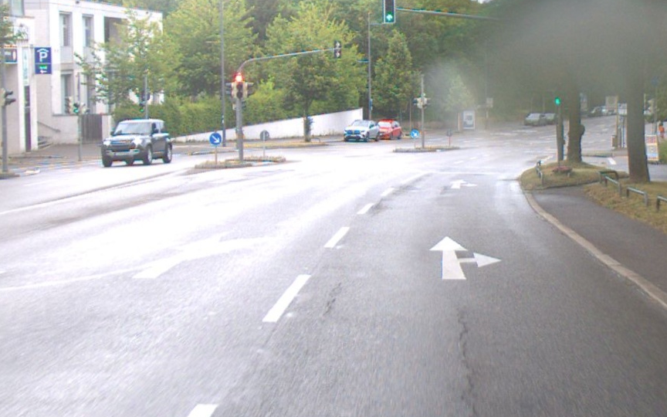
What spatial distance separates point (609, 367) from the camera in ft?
26.8

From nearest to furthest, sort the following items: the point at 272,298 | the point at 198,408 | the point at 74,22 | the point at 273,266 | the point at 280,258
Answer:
the point at 198,408 → the point at 272,298 → the point at 273,266 → the point at 280,258 → the point at 74,22

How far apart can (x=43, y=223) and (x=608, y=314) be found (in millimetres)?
12663

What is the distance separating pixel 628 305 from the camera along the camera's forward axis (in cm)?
1085

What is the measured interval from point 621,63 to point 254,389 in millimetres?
21379

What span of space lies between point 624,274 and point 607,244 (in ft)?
11.2

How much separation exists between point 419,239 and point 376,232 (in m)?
1.43

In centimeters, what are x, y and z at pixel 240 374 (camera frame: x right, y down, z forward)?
(-58, 99, 805)

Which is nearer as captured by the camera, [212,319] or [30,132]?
[212,319]

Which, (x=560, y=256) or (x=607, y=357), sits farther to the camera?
(x=560, y=256)

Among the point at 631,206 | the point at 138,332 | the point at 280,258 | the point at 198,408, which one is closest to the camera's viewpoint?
the point at 198,408

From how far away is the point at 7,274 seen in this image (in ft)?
45.0

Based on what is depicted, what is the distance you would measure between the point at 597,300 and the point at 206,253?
5.99m

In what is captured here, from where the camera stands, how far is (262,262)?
1452 cm

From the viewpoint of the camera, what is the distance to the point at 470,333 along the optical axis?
9.58m

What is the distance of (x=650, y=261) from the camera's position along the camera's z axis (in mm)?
14138

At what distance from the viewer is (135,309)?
11.1 m

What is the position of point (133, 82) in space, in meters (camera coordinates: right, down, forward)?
(-12.35, -7.49, 78.38)

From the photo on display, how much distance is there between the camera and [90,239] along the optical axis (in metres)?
17.7

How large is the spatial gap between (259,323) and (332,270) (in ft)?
12.2

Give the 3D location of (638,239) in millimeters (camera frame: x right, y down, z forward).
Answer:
(4164, 423, 16791)

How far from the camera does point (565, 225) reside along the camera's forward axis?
62.9ft
